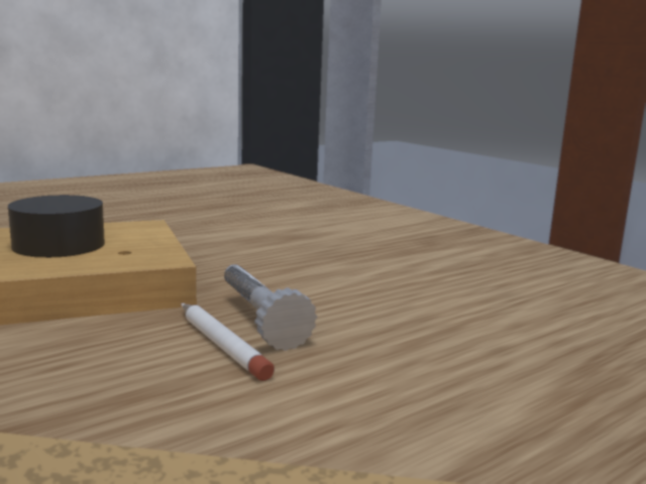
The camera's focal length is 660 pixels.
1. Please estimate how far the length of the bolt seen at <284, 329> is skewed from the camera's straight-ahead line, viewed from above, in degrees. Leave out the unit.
28
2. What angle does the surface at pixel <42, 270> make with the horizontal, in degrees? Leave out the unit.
0
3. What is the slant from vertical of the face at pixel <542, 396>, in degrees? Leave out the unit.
90
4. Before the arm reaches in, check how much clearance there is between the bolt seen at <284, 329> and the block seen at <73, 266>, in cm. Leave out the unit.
1.7
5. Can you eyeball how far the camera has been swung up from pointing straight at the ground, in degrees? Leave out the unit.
75
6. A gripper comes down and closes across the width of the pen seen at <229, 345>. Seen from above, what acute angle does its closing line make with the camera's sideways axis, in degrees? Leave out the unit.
35
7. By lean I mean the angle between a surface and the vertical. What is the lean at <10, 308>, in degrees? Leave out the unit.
0
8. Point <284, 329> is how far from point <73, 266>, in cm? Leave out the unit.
12.4
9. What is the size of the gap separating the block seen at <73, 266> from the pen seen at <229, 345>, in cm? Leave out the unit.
0.7
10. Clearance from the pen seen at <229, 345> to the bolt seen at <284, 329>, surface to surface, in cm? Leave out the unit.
0.8
